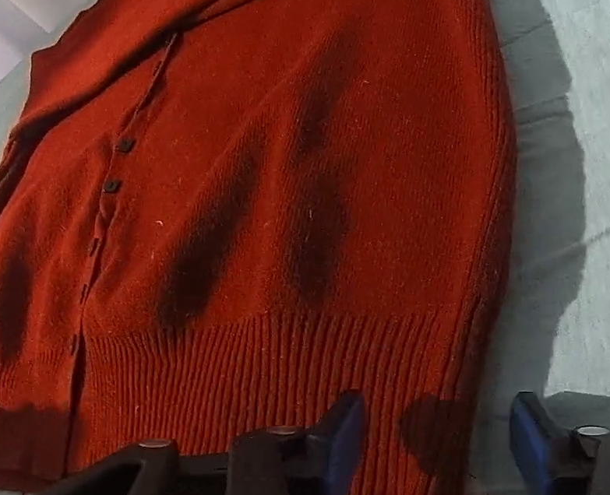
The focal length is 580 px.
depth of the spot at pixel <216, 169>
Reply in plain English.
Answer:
Around 10.4 inches.
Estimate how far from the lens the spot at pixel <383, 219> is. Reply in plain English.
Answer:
Somewhere near 8.2 inches.
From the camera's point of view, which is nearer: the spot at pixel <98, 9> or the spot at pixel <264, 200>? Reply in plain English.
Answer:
The nearer one is the spot at pixel <264, 200>.
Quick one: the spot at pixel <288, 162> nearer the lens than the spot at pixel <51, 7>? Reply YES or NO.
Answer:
YES
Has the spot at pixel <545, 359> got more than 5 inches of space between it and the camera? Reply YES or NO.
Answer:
YES
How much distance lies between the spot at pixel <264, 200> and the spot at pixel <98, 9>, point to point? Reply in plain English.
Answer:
Approximately 15.3 inches.
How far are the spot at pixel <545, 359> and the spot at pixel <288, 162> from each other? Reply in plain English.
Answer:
Straight line: 5.2 inches.
